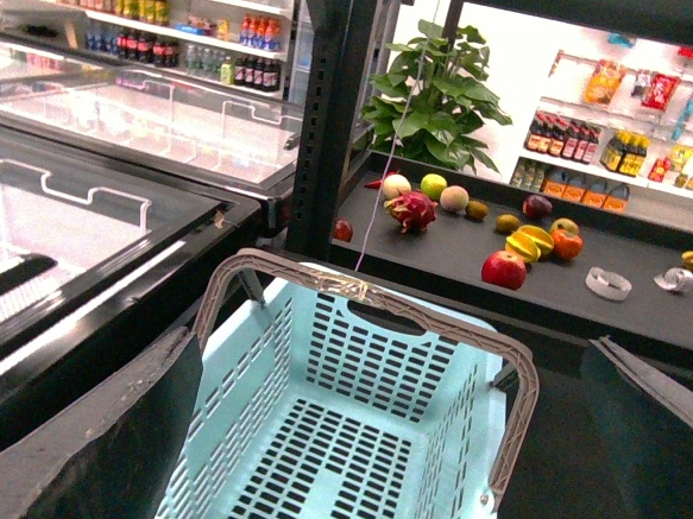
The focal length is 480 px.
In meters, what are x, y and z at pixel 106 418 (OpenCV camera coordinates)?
(-0.035, 0.023, 0.069)

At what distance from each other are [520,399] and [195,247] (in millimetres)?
512

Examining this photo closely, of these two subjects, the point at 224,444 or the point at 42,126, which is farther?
the point at 42,126

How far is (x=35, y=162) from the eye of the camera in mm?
921

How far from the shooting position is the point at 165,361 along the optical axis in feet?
0.272

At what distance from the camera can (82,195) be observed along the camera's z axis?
90.1cm

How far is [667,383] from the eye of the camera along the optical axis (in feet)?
0.274

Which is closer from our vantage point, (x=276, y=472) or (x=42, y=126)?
(x=276, y=472)

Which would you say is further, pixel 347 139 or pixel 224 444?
pixel 347 139

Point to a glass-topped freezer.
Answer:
[144, 122]

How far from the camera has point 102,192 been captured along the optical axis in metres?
0.892

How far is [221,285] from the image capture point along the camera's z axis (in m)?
0.409

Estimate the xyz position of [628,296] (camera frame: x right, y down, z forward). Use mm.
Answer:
(713, 93, 1193)

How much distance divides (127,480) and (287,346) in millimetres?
588

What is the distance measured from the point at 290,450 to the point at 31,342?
0.323 meters

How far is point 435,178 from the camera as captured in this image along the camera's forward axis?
150.2 centimetres

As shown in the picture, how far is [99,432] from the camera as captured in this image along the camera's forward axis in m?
0.066

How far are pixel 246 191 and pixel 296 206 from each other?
11.1cm
